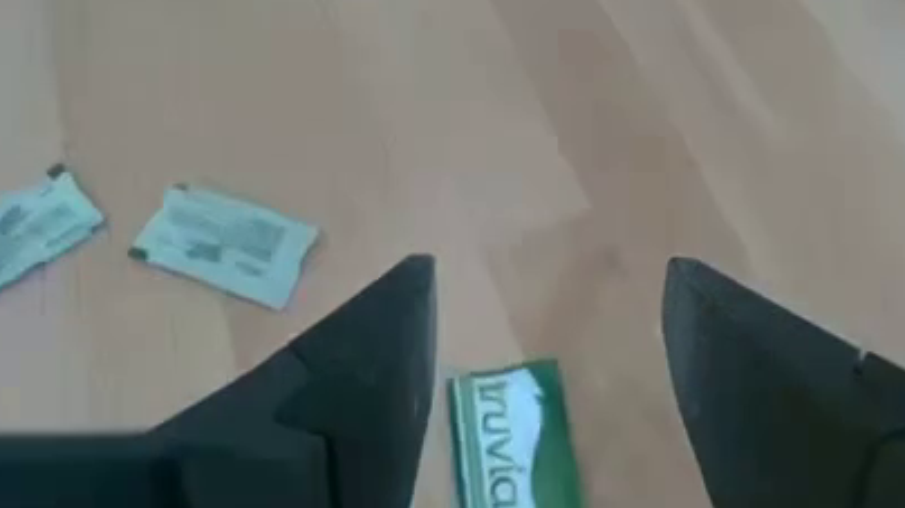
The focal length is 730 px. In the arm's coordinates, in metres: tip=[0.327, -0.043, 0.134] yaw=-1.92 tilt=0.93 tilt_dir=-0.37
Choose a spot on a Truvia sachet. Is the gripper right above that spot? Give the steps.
Truvia sachet: pixel (505, 441)
Going straight down, the gripper lands at: (505, 479)
Gap right in the image ≈ 0.000 m
Gap up in the image ≈ 0.011 m
Image right, in the arm's axes = (cos(yaw), sin(yaw)) = (cos(-1.92), sin(-1.92)) = (-0.342, -0.940)
Image up, in the arm's axes = (-sin(yaw), cos(yaw)) = (0.940, -0.342)
Move = gap right · image right + gap up · image up = 0.000 · (-0.342, -0.940) + 0.011 · (0.940, -0.342) = (0.010, -0.004) m
New position = tip + move = (0.327, -0.043) + (0.010, -0.004) = (0.337, -0.047) m
Distance to move = √(0.010² + (-0.004)²) = 0.011 m
Lined up (within 0.02 m)? 0.011 < 0.02, so yes
